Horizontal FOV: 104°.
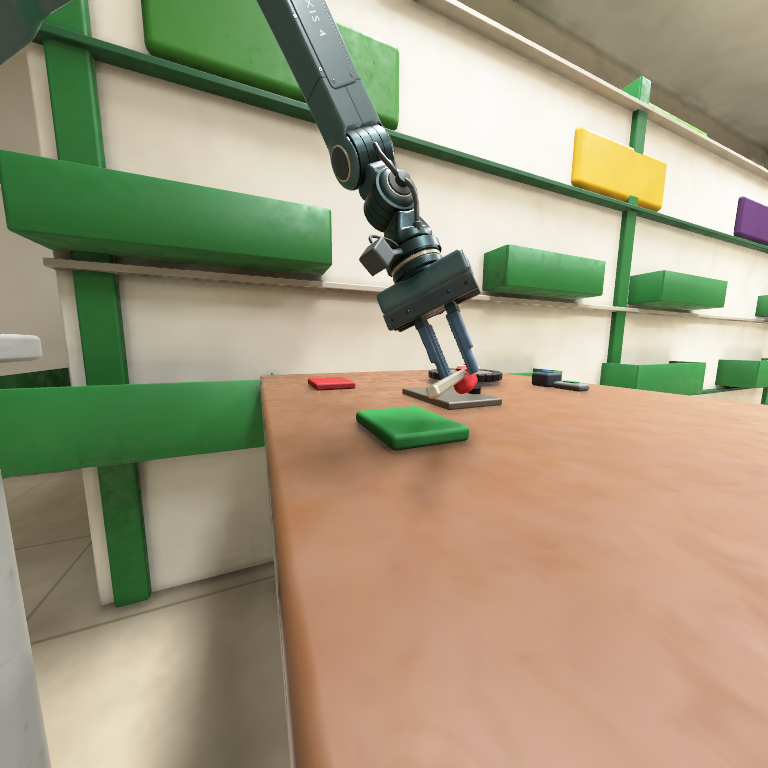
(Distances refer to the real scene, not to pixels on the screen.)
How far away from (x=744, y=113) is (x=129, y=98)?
7.882 metres

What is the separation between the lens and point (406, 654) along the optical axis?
10.8cm

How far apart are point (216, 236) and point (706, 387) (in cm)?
362.9

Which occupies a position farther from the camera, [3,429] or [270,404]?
[3,429]

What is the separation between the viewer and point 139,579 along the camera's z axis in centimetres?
104.6

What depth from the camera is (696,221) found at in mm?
2154

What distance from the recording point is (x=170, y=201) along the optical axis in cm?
83.2

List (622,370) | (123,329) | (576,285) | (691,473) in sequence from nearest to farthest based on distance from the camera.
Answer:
(691,473), (123,329), (576,285), (622,370)

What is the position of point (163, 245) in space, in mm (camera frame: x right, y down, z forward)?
(-620, -389, 839)

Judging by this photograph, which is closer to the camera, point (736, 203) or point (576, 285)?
point (576, 285)

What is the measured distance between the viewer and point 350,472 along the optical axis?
261 millimetres

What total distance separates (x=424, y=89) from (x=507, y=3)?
10.974 feet

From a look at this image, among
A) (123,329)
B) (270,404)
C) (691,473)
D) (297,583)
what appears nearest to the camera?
(297,583)

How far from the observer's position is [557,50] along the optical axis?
10.958ft

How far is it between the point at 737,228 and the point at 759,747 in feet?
12.332

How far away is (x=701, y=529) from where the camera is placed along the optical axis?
0.598 feet

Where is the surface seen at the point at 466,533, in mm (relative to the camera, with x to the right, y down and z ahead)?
(49, 89, 177)

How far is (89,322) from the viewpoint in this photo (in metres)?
0.911

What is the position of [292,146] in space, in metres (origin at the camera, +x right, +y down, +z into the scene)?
(-0.335, -0.869, 1.092)

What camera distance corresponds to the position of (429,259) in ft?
1.082

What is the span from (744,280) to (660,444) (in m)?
3.649

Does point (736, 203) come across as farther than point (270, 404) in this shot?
Yes

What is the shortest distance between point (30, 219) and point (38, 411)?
1.547 feet
